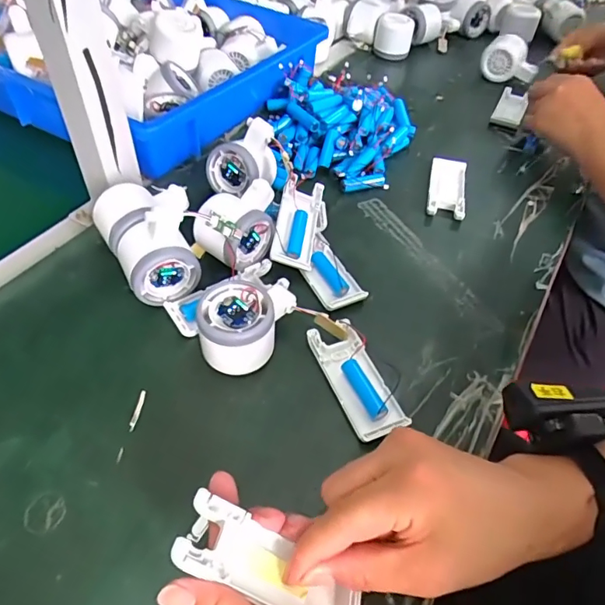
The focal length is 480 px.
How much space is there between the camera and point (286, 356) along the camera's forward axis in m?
0.396

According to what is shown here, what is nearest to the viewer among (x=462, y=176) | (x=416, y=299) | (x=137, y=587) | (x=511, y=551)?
(x=511, y=551)

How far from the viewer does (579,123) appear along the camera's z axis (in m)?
0.547

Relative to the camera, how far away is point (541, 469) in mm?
289

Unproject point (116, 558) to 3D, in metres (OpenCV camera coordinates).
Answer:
(-0.114, 0.157, 0.295)

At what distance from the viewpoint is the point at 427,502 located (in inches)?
9.17

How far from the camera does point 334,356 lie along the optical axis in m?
0.392

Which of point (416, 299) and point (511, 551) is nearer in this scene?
point (511, 551)

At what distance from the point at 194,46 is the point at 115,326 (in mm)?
407

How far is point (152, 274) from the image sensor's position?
0.399 meters

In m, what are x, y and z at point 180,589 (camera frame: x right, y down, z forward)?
(-0.059, 0.138, 0.233)

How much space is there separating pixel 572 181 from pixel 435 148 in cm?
16.7

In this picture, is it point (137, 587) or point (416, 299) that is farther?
point (416, 299)

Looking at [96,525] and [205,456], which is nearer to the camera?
[96,525]

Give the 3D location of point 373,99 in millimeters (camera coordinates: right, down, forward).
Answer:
(93, -266, 634)

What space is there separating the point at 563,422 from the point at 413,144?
0.424 m

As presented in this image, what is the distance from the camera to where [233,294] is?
37.5cm

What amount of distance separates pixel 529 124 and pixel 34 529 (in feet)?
2.175

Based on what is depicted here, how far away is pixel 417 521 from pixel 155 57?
591 millimetres

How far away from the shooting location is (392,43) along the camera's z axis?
78.4 centimetres

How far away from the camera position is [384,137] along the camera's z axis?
58.3cm

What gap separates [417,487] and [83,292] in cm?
31.8

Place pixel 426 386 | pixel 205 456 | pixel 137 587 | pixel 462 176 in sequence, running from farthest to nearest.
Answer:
pixel 462 176 → pixel 426 386 → pixel 205 456 → pixel 137 587
